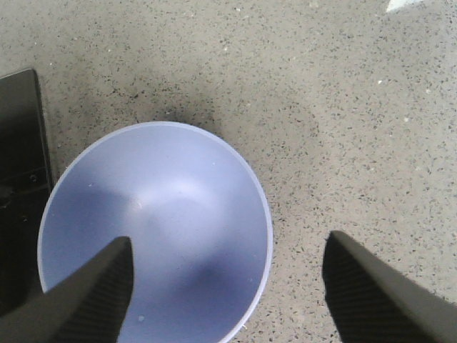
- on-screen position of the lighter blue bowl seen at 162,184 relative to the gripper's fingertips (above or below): above
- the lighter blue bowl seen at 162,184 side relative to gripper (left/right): left
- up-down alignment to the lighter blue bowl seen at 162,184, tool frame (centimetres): down by 4.5
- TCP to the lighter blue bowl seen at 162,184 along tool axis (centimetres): 16.5
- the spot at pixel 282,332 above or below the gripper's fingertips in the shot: below
